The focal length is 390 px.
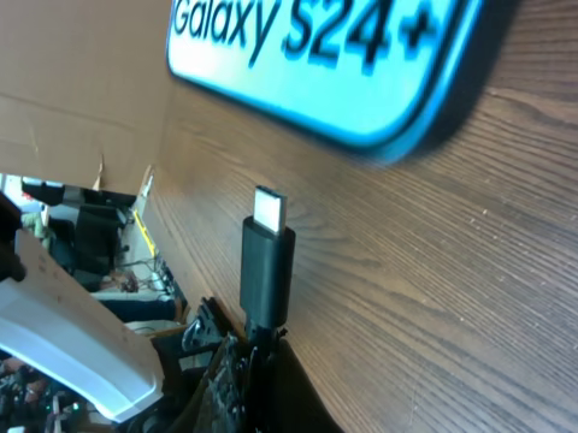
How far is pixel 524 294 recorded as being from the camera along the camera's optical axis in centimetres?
26.6

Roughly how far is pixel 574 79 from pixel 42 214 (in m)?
3.607

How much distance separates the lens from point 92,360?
0.293 metres

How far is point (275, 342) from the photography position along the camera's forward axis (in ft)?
0.282

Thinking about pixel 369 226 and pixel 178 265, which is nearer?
pixel 369 226

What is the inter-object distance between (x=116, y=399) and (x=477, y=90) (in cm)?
38.8

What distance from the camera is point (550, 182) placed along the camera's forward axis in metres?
0.262

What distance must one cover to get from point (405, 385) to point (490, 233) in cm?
14.1

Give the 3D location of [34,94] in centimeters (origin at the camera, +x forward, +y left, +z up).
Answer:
(70.7, 48.2, 23.2)

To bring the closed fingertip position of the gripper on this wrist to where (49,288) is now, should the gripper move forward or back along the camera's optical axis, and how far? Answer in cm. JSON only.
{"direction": "forward", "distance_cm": 15.9}

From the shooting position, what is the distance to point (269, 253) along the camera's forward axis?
0.270 ft

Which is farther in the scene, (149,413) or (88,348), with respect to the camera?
(149,413)

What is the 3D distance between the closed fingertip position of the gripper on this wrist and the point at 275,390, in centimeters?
2.8

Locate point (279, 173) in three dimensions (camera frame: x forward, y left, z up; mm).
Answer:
(497, 12, 54)

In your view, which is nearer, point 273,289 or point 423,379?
point 273,289

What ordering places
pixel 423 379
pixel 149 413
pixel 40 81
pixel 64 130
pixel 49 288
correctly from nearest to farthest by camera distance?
1. pixel 49 288
2. pixel 423 379
3. pixel 149 413
4. pixel 40 81
5. pixel 64 130

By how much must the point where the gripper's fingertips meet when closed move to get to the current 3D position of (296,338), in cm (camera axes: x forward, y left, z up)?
(34.0, -1.4, -10.1)

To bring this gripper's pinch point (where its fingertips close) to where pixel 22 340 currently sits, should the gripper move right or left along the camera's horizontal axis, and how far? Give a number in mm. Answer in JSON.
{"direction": "left", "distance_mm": 174}

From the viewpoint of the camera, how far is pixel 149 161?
87.9 cm

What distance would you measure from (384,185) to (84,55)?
665mm

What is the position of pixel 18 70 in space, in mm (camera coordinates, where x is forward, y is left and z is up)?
(680, 494, 268)

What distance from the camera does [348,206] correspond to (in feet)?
1.304

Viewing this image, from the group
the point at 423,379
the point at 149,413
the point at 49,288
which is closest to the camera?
the point at 49,288

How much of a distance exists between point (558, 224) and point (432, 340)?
0.122 m

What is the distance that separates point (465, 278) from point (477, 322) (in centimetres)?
3.2

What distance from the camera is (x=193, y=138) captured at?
0.727m

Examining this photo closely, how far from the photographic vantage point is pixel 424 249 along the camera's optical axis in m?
0.326
